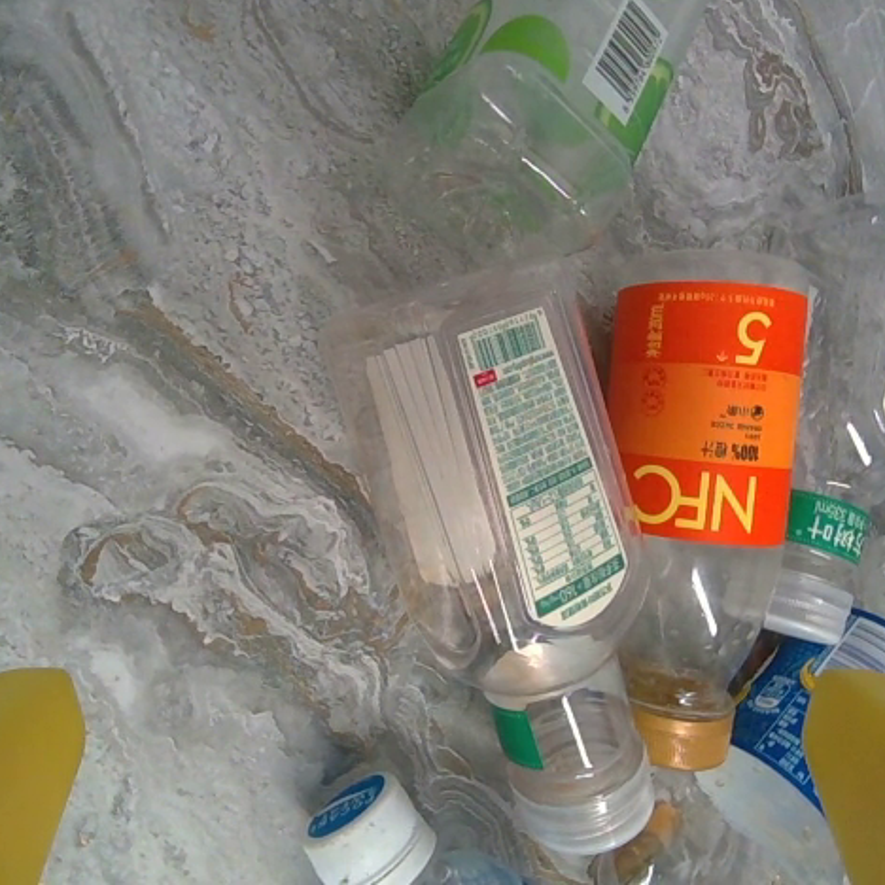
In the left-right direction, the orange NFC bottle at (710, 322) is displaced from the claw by 8 centimeters right.
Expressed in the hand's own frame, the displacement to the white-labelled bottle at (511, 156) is 2 centimeters right, 5 centimeters up and 13 centimeters forward.
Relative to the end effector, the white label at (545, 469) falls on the right.
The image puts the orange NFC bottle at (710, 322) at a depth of 21 centimeters.
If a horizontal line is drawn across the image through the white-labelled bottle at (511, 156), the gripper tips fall below it.
